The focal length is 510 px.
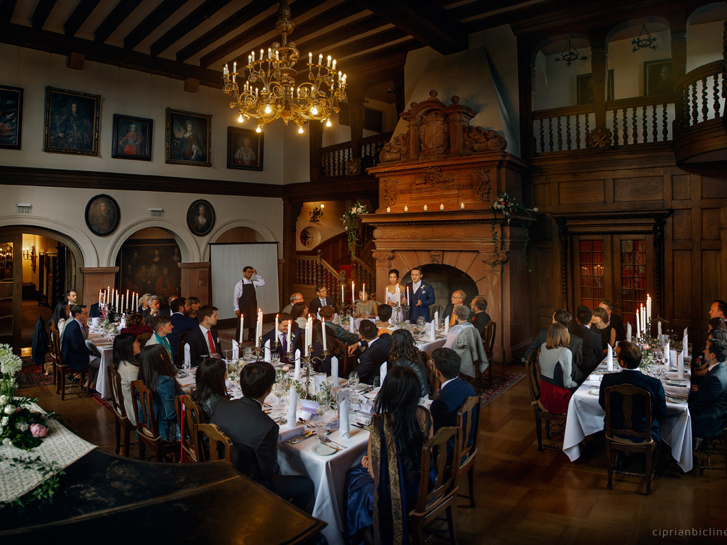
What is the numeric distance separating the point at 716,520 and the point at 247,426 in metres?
3.65

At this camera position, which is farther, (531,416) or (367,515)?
(531,416)

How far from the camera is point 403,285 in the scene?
31.6 ft

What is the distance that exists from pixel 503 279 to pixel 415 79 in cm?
498

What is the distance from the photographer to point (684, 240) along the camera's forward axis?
8.60 metres

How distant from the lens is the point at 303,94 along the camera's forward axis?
645cm

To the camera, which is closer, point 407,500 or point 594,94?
point 407,500

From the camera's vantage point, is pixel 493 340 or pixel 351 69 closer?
pixel 493 340

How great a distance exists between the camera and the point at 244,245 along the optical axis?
13681 millimetres

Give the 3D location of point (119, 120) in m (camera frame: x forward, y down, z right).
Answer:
(11.29, -3.38, -5.41)

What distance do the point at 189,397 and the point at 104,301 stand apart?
7.21 metres

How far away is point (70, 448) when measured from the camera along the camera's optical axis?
104 inches

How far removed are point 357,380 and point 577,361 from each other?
102 inches

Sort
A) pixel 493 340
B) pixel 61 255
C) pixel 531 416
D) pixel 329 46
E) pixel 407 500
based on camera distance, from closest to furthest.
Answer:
pixel 407 500 < pixel 531 416 < pixel 493 340 < pixel 329 46 < pixel 61 255

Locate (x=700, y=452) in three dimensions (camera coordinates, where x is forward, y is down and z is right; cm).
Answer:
(524, 185, 345)

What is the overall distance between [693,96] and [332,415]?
731 centimetres

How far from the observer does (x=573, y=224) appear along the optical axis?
373 inches

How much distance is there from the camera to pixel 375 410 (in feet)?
10.7

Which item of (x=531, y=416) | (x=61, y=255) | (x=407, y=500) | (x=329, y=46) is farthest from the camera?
(x=61, y=255)

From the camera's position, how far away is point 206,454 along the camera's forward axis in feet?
11.4

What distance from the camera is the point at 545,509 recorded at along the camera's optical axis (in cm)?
419

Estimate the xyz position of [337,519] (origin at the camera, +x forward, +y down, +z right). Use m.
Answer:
(3.37, 1.63, -0.17)

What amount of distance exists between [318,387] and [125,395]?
2080 millimetres
